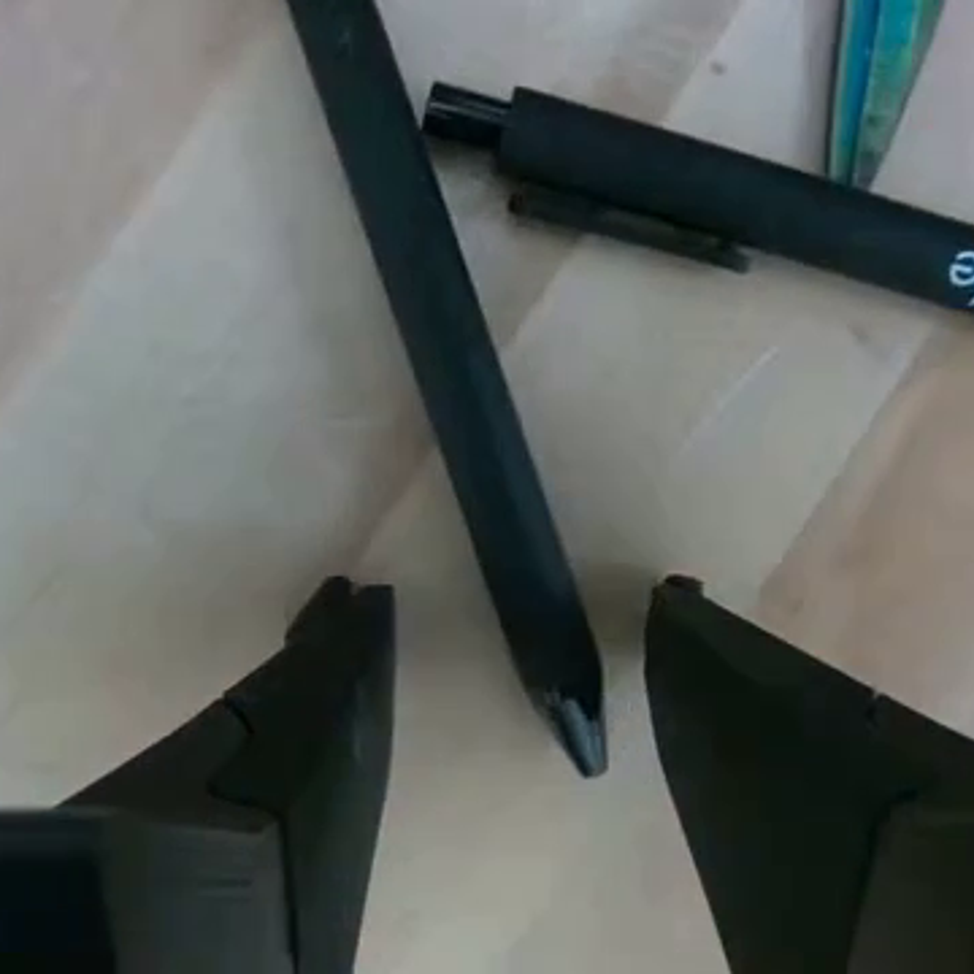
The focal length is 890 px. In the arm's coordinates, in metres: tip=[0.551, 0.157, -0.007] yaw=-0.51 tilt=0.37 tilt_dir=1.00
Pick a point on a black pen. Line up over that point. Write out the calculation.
Black pen: pixel (363, 96)
Where the gripper would land: (537, 635)
Gap right in the picture ~ -0.021 m
Gap up in the picture ~ 0.064 m
Picture right, in the arm's axes = (cos(yaw), sin(yaw)) = (cos(-0.51), sin(-0.51)) = (0.873, -0.488)
Picture up, in the arm's axes = (-sin(yaw), cos(yaw)) = (0.488, 0.873)
Move = gap right * picture right + gap up * picture up = -0.021 * (0.873, -0.488) + 0.064 * (0.488, 0.873) = (0.013, 0.066) m
Target = tip + move = (0.551, 0.157) + (0.013, 0.066) = (0.564, 0.223) m
Distance to move = sqrt(0.013**2 + 0.066**2) = 0.067 m
Lined up before moving (within 0.02 m)? 0.067 >= 0.02, so no
